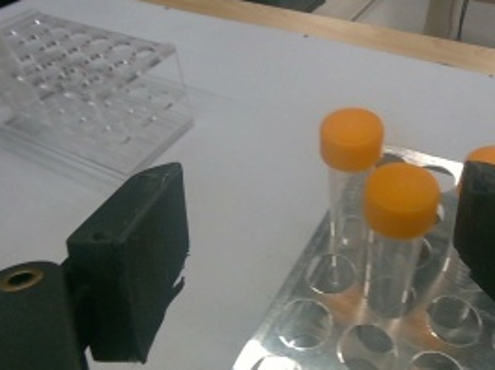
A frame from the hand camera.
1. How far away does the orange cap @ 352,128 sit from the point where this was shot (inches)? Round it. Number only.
5
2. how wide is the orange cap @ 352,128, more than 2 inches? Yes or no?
No.
